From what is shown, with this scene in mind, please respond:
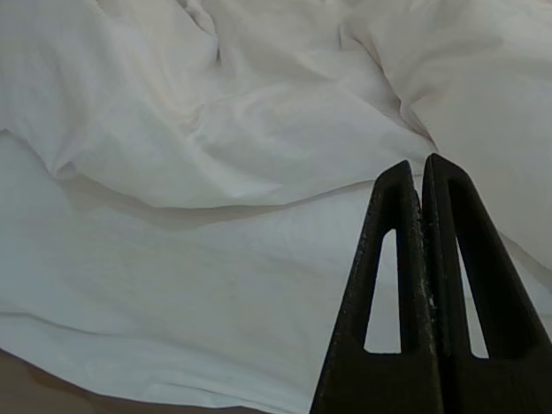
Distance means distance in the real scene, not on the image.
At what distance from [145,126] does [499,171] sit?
0.288 m

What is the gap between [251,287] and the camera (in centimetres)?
58.6

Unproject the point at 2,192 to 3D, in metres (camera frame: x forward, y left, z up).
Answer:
(0.661, 0.283, 0.016)

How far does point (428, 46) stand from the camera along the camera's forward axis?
49.8 cm

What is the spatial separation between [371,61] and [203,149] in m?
0.183

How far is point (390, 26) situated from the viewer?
1.757 ft

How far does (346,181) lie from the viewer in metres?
0.527

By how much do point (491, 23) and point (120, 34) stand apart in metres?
0.310

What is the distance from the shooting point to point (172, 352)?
695 millimetres

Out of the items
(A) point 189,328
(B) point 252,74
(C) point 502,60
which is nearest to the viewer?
(C) point 502,60

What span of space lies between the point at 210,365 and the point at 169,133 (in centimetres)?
31.2

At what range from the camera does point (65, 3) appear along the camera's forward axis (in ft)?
1.769

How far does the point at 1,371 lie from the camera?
1.116 meters

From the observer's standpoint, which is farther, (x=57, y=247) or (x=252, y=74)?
(x=57, y=247)

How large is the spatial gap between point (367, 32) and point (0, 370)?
927mm

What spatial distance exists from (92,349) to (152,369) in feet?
0.260

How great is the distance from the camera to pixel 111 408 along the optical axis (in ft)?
3.363

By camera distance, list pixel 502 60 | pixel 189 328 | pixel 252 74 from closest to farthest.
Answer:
pixel 502 60, pixel 252 74, pixel 189 328

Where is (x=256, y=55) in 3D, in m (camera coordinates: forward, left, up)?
(0.546, 0.015, 0.141)

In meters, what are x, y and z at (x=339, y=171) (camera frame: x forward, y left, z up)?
(0.521, -0.059, 0.033)

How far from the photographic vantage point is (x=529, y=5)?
46.3 centimetres

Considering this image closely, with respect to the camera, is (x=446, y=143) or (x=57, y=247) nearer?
(x=446, y=143)
